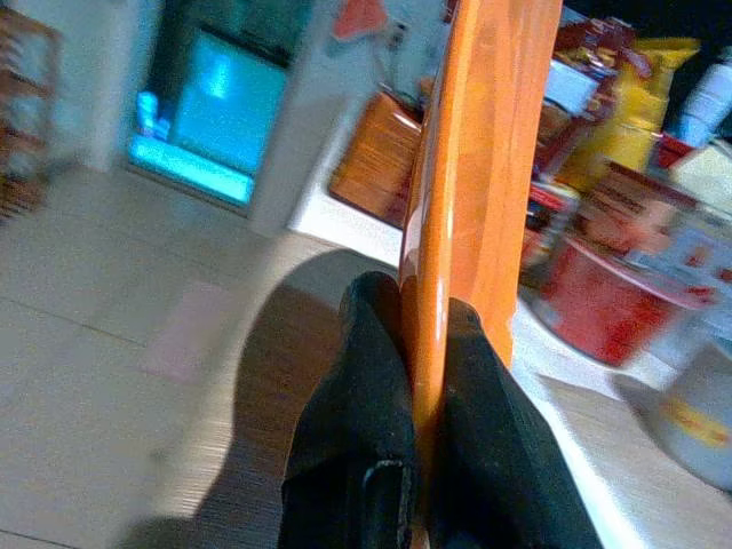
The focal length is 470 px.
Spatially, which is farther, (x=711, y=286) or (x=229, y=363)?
(x=711, y=286)

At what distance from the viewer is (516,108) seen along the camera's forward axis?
19.5 centimetres

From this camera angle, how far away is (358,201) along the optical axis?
1.646 feet

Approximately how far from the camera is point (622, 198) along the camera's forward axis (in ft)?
1.463

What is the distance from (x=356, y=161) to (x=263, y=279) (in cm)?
22.1

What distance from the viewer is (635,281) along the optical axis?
15.35 inches

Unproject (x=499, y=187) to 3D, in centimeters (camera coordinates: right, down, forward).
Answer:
(5.5, -3.7, 19.7)

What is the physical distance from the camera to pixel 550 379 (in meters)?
0.355

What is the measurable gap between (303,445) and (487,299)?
0.502ft

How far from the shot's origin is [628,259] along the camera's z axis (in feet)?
1.437

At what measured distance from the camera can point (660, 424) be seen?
340mm

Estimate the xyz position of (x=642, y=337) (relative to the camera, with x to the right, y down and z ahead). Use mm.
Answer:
(238, 57, 405)

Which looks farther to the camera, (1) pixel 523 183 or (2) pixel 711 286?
(2) pixel 711 286

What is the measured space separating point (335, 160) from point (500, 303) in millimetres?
371

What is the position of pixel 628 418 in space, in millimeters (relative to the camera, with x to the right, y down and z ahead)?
(195, 110, 349)

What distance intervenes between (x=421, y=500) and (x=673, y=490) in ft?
0.984

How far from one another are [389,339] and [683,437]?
34.6cm

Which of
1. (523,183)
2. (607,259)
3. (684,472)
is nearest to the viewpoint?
(523,183)

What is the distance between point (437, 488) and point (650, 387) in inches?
17.54

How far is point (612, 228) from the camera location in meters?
0.450

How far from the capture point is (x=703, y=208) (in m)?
0.472

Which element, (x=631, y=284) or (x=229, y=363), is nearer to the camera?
(x=229, y=363)

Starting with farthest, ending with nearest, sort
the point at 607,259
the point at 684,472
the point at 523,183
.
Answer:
1. the point at 607,259
2. the point at 684,472
3. the point at 523,183
